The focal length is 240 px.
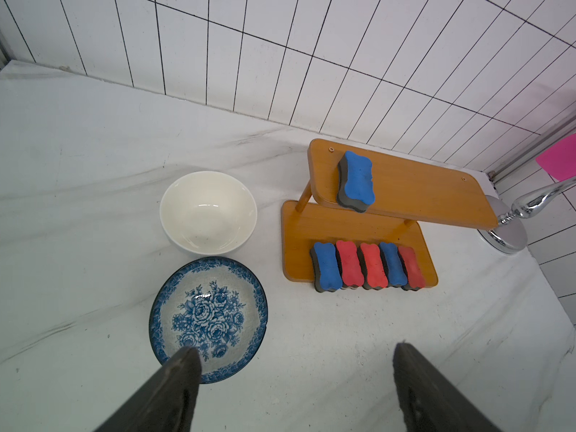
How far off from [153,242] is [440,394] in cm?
34.3

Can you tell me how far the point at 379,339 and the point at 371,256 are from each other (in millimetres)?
116

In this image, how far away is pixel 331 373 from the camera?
0.32 m

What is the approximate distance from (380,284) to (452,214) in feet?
0.45

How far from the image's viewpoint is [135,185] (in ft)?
1.18

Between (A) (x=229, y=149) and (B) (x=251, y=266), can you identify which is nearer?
(B) (x=251, y=266)

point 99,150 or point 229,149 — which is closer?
point 99,150

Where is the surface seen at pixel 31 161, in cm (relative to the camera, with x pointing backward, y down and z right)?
(-33.0, -6.9, -34.6)

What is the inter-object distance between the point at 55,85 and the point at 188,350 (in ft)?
1.72

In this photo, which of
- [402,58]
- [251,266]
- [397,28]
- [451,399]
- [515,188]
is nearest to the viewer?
[451,399]

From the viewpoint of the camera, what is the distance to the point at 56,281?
274 millimetres

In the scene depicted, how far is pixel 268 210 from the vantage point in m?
0.41

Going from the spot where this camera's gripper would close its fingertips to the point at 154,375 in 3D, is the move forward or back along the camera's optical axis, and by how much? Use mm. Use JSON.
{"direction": "back", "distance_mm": 18}

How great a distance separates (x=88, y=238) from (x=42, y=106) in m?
0.23

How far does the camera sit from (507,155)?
27.25 inches

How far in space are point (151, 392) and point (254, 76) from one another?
1.660 ft

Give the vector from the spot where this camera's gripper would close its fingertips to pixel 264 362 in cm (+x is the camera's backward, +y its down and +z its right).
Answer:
(-20.3, 11.9, -3.0)

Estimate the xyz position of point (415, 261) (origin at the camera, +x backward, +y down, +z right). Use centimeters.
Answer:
(-41.5, 7.3, 21.8)

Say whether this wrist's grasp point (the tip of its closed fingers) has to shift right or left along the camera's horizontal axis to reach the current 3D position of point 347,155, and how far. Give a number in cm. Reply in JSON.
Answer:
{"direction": "right", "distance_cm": 7.1}

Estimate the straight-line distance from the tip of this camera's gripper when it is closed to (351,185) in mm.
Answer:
200

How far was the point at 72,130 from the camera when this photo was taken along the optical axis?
1.220 ft

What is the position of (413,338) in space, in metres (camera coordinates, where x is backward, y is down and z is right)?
(-0.379, 0.181, 0.196)

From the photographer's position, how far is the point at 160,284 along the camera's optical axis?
11.97 inches

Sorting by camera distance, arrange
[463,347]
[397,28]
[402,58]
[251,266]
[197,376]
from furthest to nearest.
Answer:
[402,58] → [397,28] → [463,347] → [251,266] → [197,376]

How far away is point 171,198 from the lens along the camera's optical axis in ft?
1.01

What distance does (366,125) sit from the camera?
584 millimetres

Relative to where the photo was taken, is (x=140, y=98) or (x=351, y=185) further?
(x=140, y=98)
